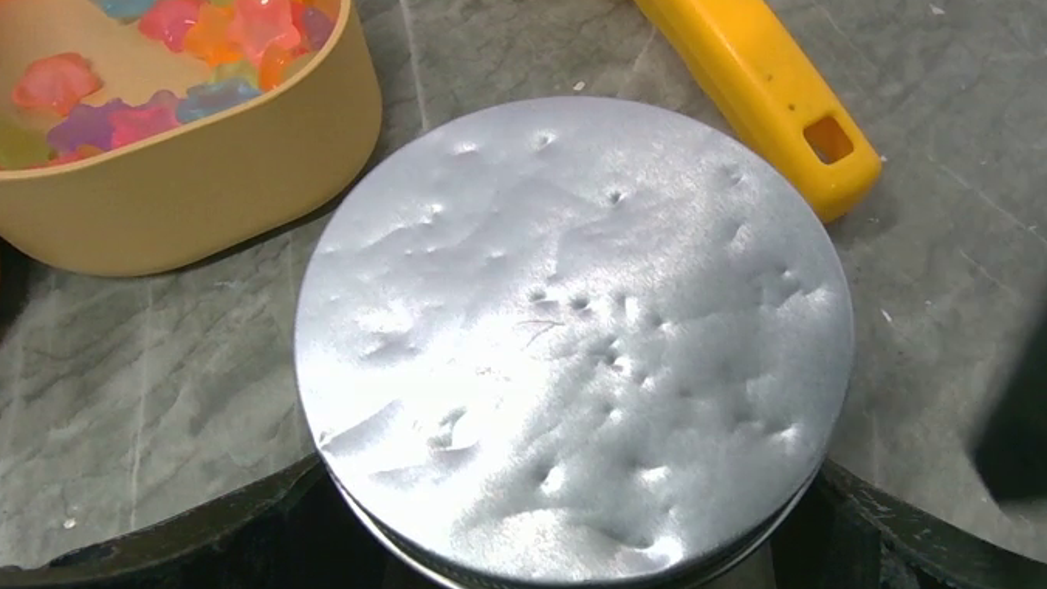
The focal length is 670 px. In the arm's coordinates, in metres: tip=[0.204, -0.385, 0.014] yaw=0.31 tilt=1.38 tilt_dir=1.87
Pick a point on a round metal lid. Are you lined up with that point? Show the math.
Round metal lid: pixel (575, 313)
Where the gripper would land, going straight down: (585, 434)
Offset right in the picture ≈ -0.004 m
Offset up in the picture ≈ -0.005 m, after correcting for the viewing angle (in raw pixels, the point is above the landing spot)
Picture right, in the arm's axes = (cos(yaw), sin(yaw)) = (cos(0.31), sin(0.31)) = (0.952, 0.305)
Picture up, in the arm's axes = (-sin(yaw), cos(yaw)) = (-0.305, 0.952)
Move = offset right × picture right + offset up × picture up = -0.004 × (0.952, 0.305) + (-0.005) × (-0.305, 0.952) = (-0.002, -0.006) m
Target = tip + move = (0.204, -0.385) + (-0.002, -0.006) = (0.202, -0.391) m
Distance to move = √((-0.002)² + (-0.006)²) = 0.006 m
Lined up (within 0.02 m)? 0.006 < 0.02, so yes
